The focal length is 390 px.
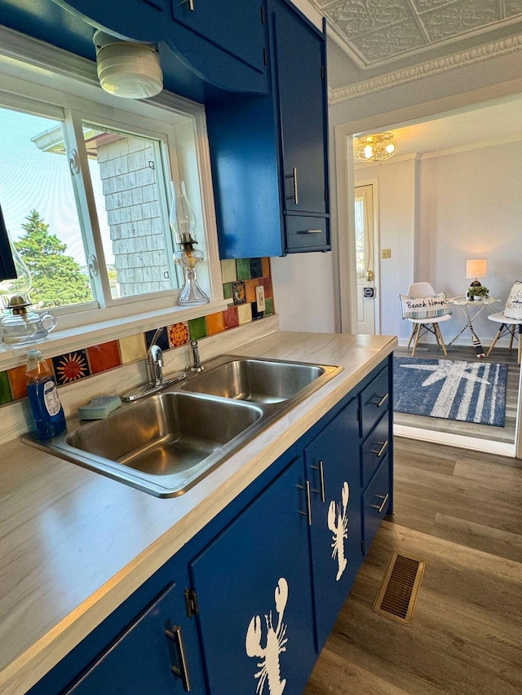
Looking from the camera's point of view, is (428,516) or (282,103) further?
(428,516)

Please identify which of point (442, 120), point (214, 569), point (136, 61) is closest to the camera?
point (214, 569)

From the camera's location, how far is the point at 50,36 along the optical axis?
1.02m

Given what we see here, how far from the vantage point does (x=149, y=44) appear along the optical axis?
3.36ft

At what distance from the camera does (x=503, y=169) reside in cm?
445

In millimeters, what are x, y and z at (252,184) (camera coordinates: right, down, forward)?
(-33, -625, 1486)

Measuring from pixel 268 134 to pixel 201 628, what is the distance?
1465 mm

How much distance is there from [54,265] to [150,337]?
1.23 feet

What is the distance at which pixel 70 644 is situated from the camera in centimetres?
48

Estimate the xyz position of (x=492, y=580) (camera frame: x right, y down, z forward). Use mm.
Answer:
(933, 941, 1564)

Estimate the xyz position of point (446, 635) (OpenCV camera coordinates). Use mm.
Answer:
(654, 1015, 1367)

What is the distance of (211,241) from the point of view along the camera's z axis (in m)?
1.61

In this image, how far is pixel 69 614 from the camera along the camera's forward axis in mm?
478

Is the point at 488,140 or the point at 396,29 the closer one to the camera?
the point at 396,29

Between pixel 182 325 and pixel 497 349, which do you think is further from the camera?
pixel 497 349

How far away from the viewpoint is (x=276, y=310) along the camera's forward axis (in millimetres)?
2061

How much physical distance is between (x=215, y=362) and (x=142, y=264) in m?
0.49

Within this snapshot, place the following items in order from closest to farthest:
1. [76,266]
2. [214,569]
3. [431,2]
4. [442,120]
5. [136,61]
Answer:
[214,569]
[136,61]
[76,266]
[431,2]
[442,120]

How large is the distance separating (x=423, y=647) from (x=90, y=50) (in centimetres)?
216

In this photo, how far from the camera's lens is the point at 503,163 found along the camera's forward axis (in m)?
4.43

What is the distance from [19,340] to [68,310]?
294mm

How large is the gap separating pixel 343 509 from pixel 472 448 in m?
1.57

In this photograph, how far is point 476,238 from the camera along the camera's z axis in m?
4.76
